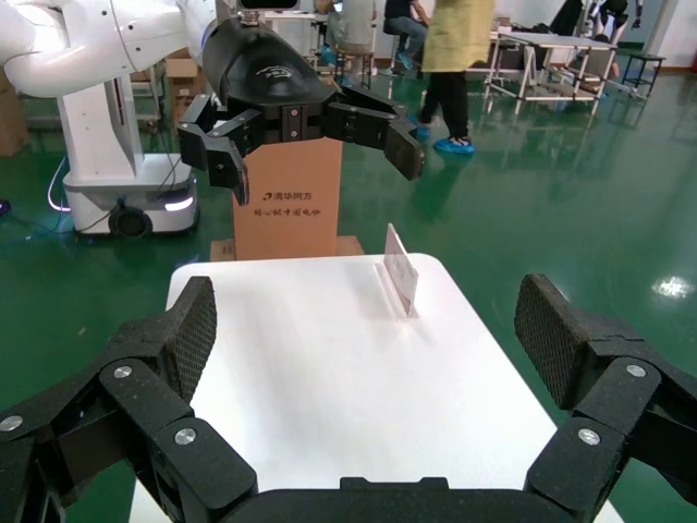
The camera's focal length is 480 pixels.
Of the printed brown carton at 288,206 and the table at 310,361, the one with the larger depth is the printed brown carton.
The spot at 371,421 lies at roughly 65 centimetres from the camera.
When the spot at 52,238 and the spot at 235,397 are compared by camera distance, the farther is the spot at 52,238.
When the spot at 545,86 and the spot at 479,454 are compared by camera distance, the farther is the spot at 545,86.
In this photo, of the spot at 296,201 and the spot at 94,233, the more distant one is the spot at 94,233.
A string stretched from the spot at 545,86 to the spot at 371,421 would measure 482 centimetres.
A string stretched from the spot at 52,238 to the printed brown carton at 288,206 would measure 146 centimetres.
